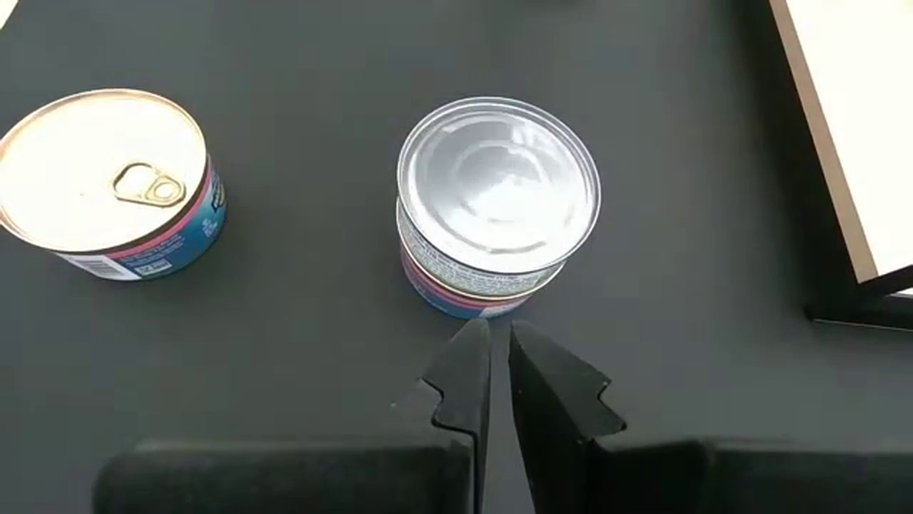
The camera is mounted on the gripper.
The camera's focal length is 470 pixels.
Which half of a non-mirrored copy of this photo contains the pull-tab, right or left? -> left
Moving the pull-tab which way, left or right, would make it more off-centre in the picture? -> left
